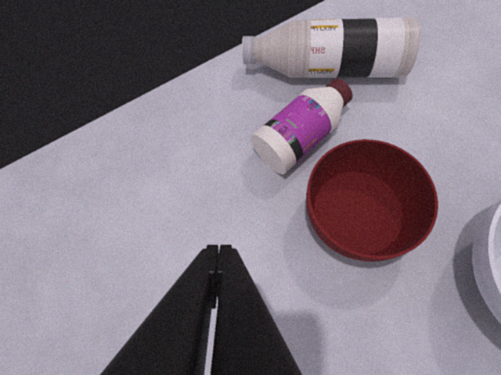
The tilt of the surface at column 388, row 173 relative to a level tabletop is 71°.
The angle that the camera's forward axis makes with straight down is 22°.
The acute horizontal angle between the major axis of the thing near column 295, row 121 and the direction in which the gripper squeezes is 41°.
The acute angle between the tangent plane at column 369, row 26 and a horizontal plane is 0°.
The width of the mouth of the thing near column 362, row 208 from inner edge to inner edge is 10cm.
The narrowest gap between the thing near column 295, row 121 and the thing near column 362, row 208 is 2cm.
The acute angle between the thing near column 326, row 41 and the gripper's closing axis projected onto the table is 4°.
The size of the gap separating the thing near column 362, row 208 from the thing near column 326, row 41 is 10cm.
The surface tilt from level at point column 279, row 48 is 46°.
